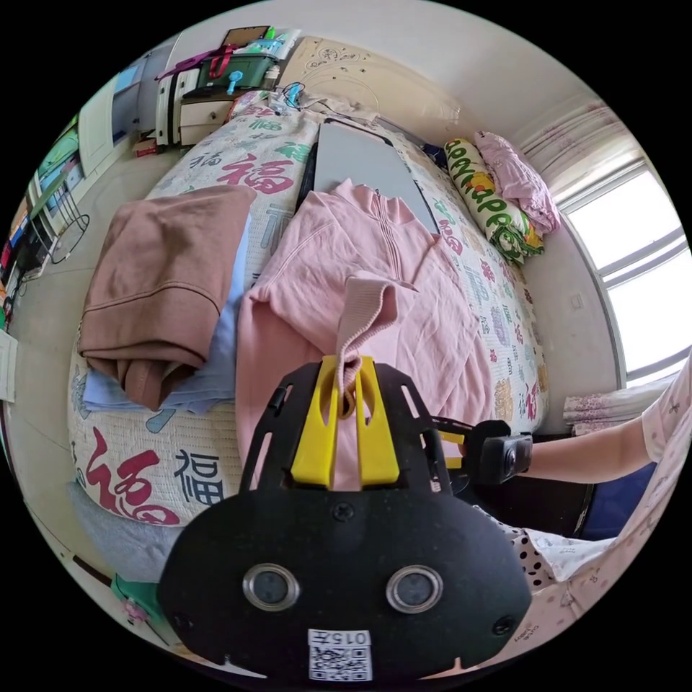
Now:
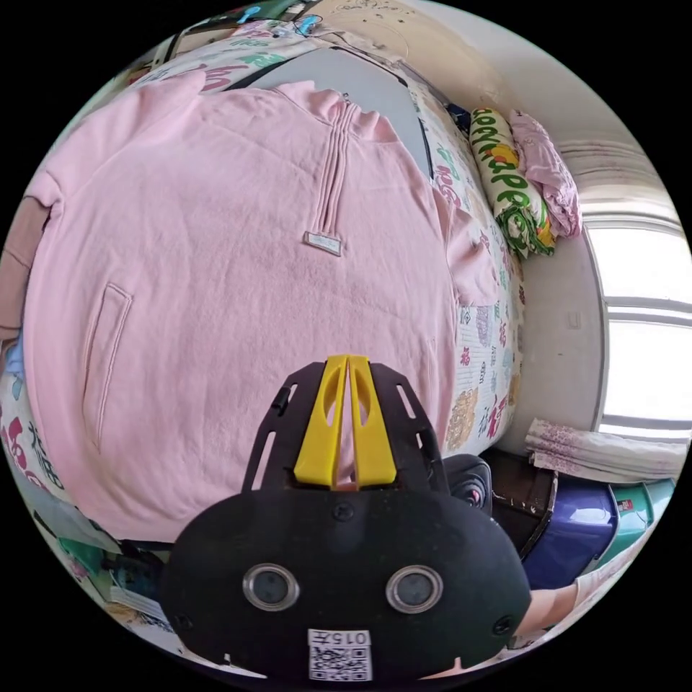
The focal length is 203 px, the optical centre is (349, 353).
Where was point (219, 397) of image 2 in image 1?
hidden
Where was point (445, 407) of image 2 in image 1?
[488, 391]
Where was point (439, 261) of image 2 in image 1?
[461, 297]
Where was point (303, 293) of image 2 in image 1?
[406, 333]
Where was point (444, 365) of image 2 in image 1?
[480, 363]
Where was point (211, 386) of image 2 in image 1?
hidden
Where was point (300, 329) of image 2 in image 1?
[409, 352]
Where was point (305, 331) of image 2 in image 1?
[411, 353]
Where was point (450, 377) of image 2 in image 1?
[487, 370]
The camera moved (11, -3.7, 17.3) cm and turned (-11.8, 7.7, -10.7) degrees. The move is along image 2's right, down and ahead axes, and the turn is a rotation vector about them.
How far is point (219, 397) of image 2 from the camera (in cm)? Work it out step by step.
Match in image 1: hidden, so can't triangulate
Depth ≈ 14.7 cm
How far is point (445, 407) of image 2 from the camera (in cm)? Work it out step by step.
Match in image 1: (488, 391)
Lens distortion: too large to triangulate
Depth ≈ 33.6 cm
